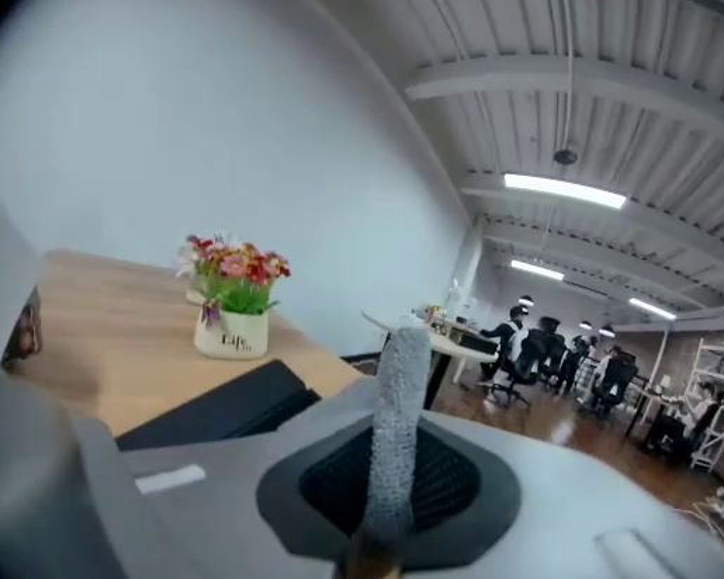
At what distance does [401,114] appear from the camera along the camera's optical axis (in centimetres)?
173.9

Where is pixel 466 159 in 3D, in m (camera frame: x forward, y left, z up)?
(2.413, -1.333, 1.784)

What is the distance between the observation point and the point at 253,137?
109.5 centimetres

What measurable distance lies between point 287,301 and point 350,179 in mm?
1095

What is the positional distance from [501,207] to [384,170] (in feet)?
8.332

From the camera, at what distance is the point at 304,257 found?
161.1 centimetres

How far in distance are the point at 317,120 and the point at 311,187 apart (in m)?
0.485

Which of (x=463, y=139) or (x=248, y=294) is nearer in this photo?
(x=248, y=294)

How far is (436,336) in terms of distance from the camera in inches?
47.21

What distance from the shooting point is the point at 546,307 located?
3889 mm

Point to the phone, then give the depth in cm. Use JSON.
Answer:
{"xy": [218, 404], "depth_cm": 12.0}

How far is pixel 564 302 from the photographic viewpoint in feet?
11.872

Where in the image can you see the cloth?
[398, 425]

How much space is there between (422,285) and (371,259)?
1168mm

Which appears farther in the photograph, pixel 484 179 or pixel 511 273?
pixel 511 273

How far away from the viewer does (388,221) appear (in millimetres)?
2123

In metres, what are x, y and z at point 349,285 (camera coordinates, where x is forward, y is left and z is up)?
(2.000, 0.120, 0.034)

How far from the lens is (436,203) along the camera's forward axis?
8.713 ft
